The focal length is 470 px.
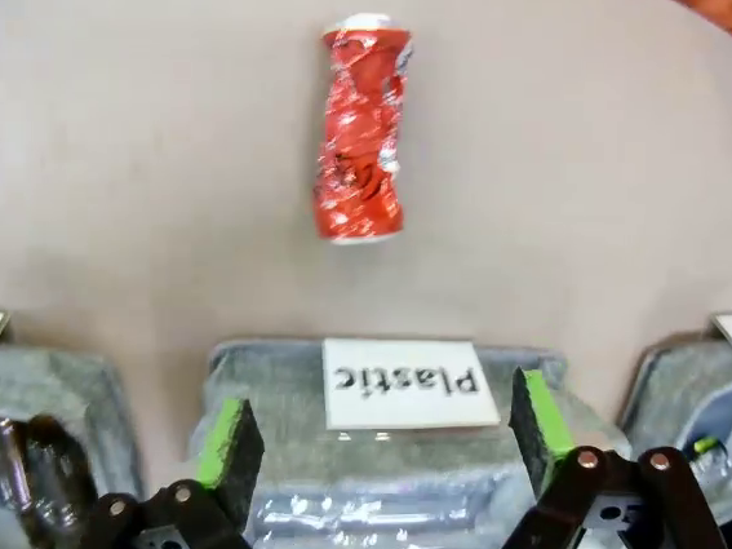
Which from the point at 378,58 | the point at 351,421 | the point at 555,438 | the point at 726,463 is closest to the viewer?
the point at 555,438

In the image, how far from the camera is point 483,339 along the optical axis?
0.343 metres

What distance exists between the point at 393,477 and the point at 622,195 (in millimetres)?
272

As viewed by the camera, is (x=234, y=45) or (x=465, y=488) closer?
(x=234, y=45)

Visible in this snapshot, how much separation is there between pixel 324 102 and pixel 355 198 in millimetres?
69

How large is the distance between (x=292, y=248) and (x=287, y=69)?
0.113m

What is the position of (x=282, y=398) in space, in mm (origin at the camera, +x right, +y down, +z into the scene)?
(-51, 75, 274)

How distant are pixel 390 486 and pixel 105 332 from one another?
217mm

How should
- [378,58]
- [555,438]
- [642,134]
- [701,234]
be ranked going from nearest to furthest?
[555,438], [378,58], [642,134], [701,234]

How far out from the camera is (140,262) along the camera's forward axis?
281 mm

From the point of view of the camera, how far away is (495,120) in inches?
11.56

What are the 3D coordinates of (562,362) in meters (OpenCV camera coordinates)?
(0.162, 0.072, 0.360)

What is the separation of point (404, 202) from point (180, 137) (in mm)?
148

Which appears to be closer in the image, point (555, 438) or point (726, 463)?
point (555, 438)

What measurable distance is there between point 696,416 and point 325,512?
0.321m

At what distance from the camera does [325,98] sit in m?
0.271

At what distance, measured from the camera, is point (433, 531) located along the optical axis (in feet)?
1.290

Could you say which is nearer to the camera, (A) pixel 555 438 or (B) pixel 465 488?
(A) pixel 555 438

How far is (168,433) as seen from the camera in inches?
12.67

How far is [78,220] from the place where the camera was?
0.865 ft

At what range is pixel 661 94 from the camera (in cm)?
30.9

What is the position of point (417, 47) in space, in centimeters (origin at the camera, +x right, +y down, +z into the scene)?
(3.3, -14.3, 27.1)

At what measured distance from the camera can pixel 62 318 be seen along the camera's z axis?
0.281 meters
